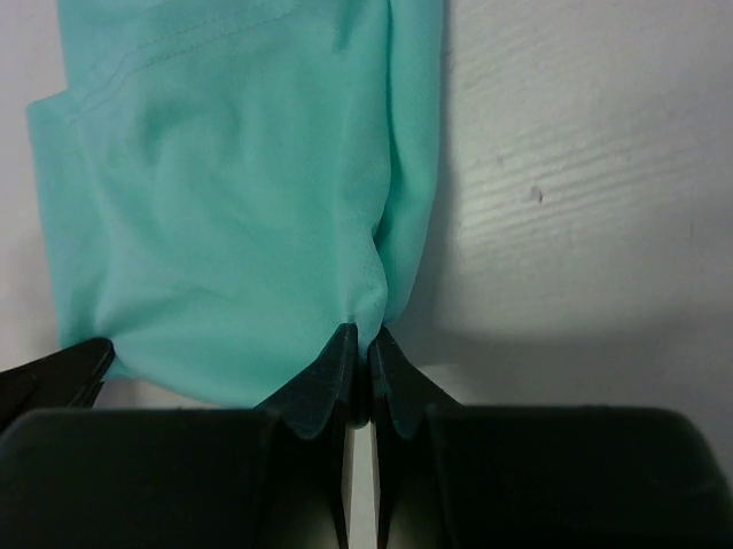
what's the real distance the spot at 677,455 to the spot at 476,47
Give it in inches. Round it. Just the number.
6

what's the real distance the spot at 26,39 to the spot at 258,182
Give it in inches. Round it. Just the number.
10

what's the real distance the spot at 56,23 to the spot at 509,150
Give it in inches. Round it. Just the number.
12

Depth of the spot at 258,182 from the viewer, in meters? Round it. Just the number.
0.18

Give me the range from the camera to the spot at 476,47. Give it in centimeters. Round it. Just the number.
15

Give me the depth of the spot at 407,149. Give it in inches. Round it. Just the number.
6

